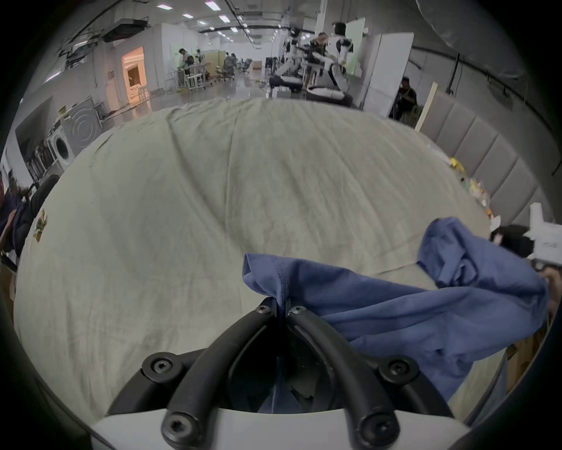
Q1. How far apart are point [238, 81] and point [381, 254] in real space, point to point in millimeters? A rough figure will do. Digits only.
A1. 5739

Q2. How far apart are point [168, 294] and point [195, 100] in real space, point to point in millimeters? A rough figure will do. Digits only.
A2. 4044

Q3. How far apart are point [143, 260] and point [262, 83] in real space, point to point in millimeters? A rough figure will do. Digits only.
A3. 4946

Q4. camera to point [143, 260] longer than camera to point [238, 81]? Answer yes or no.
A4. No.

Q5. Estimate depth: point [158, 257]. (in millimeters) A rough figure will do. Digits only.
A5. 162

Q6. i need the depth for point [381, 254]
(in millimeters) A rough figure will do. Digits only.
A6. 195

